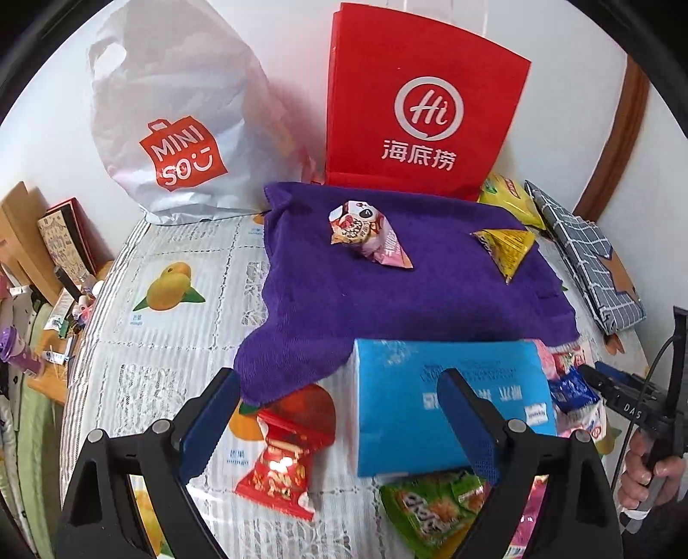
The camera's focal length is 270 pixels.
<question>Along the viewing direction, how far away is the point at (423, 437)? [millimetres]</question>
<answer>Roughly 129mm from the viewpoint.</answer>
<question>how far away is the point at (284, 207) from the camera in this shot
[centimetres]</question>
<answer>About 26.7cm from the camera.</answer>
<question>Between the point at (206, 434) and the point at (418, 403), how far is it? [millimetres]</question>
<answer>~113mm</answer>
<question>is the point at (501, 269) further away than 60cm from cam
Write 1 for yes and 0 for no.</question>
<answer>0</answer>
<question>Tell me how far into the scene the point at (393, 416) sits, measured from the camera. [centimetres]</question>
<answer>It's about 13.5cm away.</answer>
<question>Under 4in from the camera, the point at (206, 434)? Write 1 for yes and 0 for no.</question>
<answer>1</answer>
